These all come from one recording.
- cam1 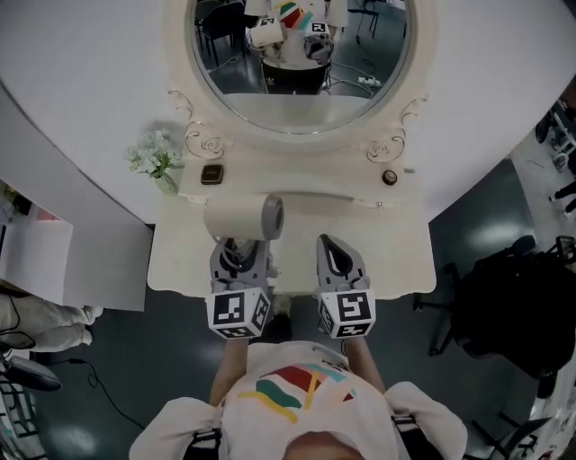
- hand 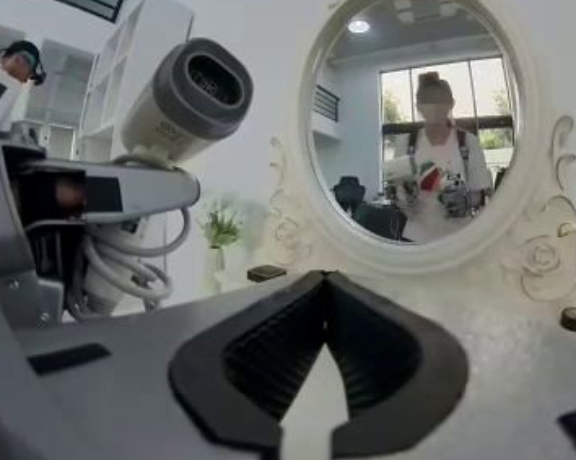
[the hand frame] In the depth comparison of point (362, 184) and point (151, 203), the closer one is point (151, 203).
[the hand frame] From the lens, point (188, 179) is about 16.9cm away.
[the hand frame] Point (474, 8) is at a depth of 25.6cm.
